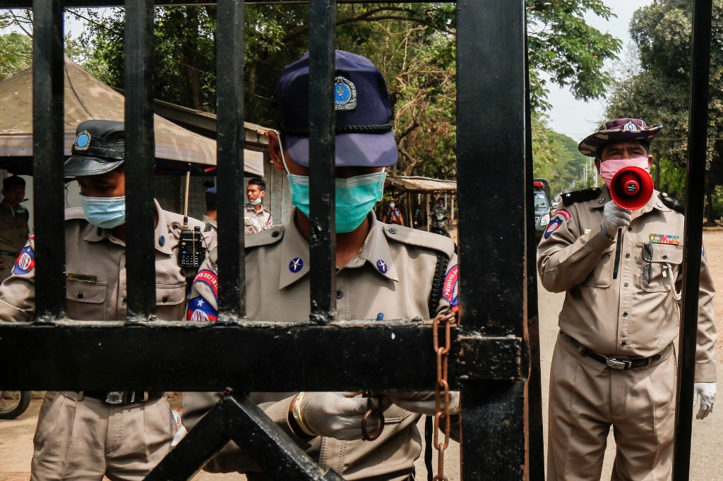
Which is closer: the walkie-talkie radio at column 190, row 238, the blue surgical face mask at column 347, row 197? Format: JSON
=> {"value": "blue surgical face mask"}
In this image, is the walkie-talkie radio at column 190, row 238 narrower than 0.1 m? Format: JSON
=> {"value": true}
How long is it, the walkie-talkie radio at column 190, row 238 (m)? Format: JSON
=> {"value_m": 0.29}
